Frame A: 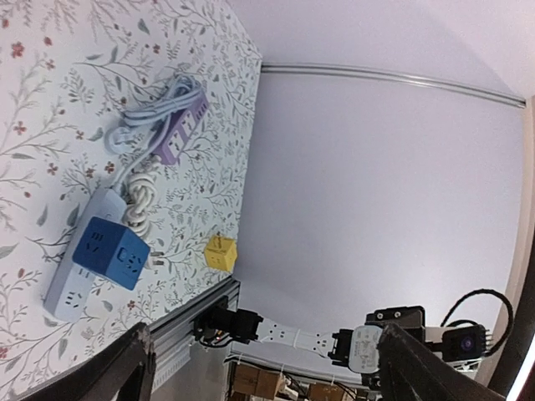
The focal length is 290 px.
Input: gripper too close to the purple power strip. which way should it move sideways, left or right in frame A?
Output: right
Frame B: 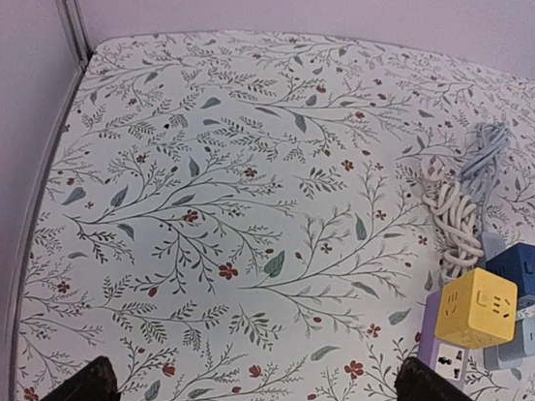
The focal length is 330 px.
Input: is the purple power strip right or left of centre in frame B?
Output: right
